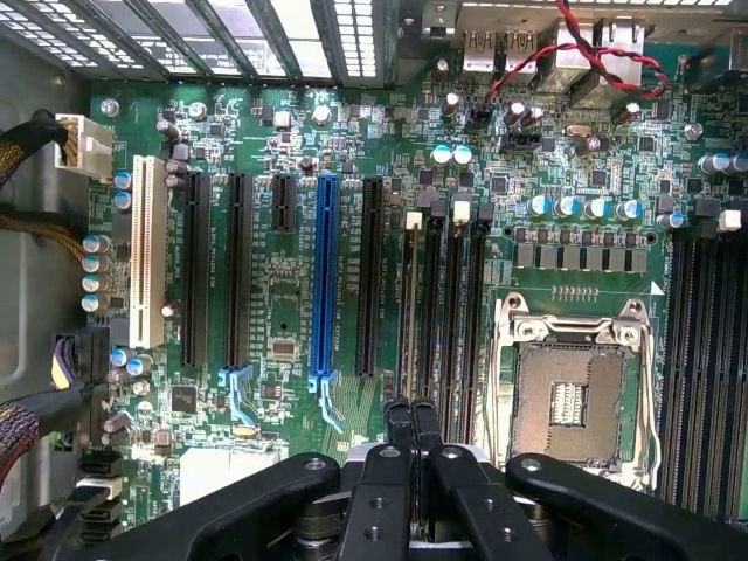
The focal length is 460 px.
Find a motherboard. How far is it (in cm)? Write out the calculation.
Position in the image: (365, 248)
Edge pixels: (84, 302), (671, 264)
Span in pixels = sqrt((671 - 84)**2 + (302 - 264)**2) = 588 px
Actual span ~ 27.2 cm
Depth = focal length * actual span / span in pixels = 460 * 27.2 / 588 = 21.3 cm
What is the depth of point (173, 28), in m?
0.17
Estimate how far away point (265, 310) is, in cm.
21.8
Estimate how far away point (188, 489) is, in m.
0.21
